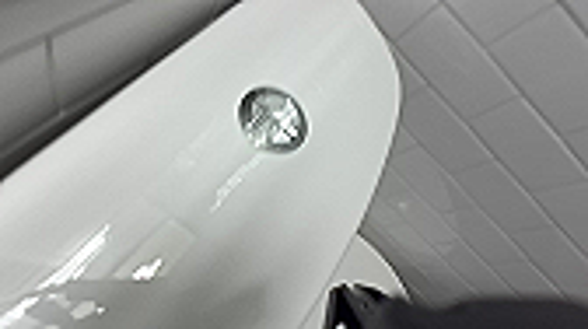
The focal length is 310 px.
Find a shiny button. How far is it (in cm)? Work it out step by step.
Location: (274, 117)
Endpoints: (247, 95), (297, 144)
Apparent size = sqrt((297 - 247)**2 + (144 - 95)**2) = 70 px
True size ~ 5.4 cm
Depth = focal length * true size / apparent size = 310 * 5.4 / 70 = 23.9 cm
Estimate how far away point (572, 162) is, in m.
0.396
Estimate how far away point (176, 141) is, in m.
0.205
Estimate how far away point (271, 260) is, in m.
0.210
